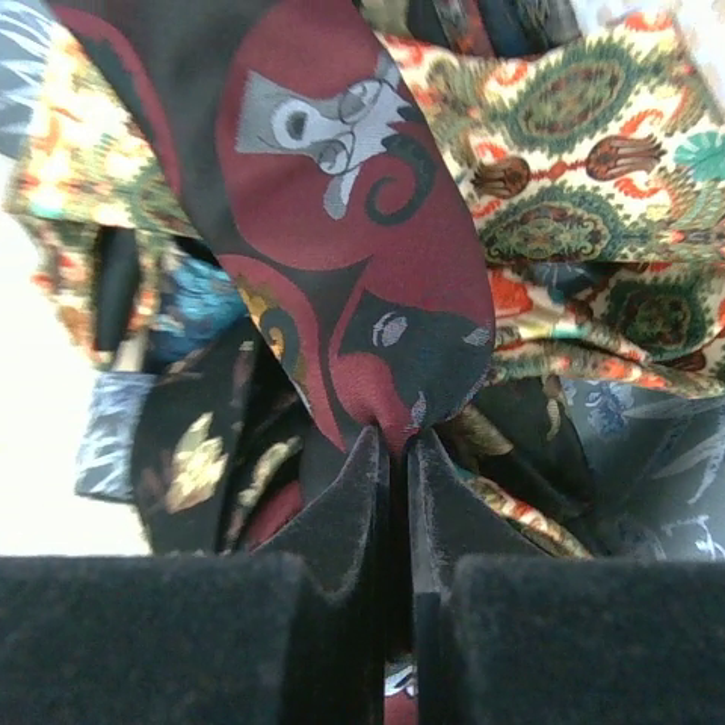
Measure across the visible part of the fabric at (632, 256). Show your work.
Actual size ≈ 9.8 cm
Edges: (565, 48), (676, 391)
Apparent size = sqrt((676 - 565)^2 + (391 - 48)^2) = 361 px
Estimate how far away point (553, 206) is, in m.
0.171
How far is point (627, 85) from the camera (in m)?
0.161
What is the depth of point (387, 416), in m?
0.140
